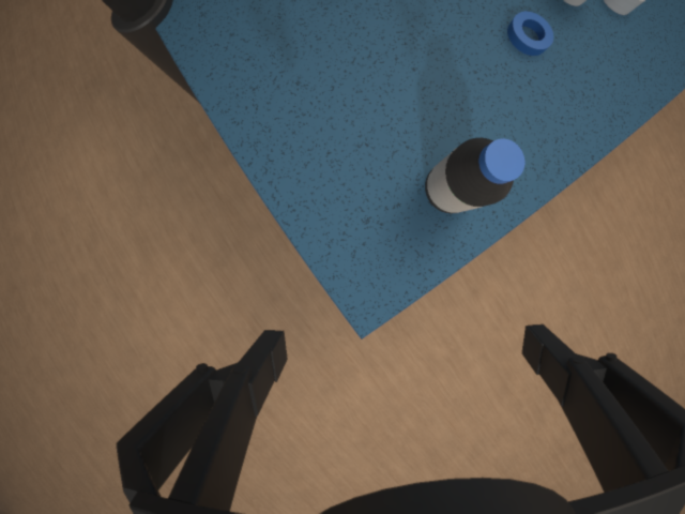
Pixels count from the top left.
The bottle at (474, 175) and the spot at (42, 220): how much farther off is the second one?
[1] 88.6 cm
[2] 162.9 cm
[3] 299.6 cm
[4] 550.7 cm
[1]
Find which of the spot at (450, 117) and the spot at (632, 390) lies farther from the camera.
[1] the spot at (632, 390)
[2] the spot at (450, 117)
[2]
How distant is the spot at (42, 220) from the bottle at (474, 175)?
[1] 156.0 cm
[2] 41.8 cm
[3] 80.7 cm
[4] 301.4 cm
[1]
